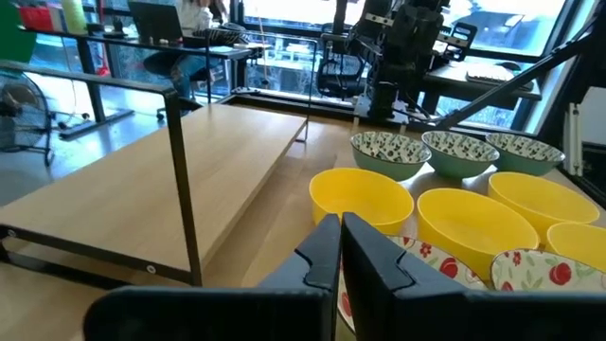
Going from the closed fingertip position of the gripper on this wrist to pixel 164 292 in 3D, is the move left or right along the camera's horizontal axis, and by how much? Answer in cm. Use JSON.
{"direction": "left", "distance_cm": 2.6}

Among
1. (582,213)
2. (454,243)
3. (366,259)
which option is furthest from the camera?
(582,213)

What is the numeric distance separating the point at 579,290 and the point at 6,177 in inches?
98.59

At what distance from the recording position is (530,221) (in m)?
0.355

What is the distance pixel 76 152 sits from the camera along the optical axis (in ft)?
6.968

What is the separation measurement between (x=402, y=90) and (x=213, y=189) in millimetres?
500

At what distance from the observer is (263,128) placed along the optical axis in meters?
0.517

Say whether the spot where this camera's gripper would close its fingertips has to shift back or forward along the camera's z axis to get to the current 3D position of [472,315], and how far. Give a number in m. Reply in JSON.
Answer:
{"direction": "back", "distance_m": 0.075}

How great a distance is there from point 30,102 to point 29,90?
0.440 ft

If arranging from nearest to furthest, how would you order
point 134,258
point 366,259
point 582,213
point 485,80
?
point 366,259, point 134,258, point 582,213, point 485,80

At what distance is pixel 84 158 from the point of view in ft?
6.746

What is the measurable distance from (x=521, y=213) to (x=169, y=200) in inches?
15.52

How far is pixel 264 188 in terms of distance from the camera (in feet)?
1.406

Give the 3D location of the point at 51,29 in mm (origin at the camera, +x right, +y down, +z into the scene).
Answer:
(-1658, -938, 1980)

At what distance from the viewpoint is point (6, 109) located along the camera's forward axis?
75.87 inches

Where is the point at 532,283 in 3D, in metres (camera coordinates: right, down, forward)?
(0.200, 0.097, 0.267)

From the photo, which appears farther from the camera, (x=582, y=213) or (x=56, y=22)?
(x=56, y=22)

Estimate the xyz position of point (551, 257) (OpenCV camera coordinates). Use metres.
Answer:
(0.219, 0.074, 0.270)

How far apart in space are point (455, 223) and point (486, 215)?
0.118ft

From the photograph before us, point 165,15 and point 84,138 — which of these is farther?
point 84,138

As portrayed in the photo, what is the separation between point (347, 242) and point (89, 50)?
3093 mm

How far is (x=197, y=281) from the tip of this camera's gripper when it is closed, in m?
0.169

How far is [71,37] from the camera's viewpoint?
1949 millimetres

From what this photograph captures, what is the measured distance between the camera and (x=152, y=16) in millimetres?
1996

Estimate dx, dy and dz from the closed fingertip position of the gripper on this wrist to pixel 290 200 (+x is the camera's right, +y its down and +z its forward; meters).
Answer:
(-0.031, 0.016, 0.299)

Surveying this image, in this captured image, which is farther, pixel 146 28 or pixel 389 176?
pixel 146 28

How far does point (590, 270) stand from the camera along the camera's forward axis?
0.864 feet
